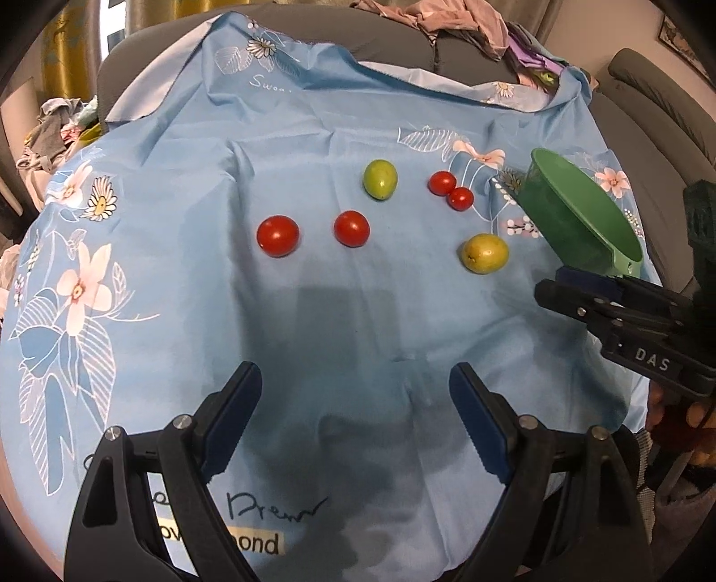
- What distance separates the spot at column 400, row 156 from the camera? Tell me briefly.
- 0.297 m.
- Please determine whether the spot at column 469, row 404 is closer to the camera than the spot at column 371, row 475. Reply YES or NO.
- YES
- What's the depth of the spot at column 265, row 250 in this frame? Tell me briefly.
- It's roughly 0.190 m from the lens.
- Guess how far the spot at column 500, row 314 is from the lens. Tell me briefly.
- I'd say 0.205 m.
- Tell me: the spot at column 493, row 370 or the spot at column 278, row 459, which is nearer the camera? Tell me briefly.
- The spot at column 278, row 459.
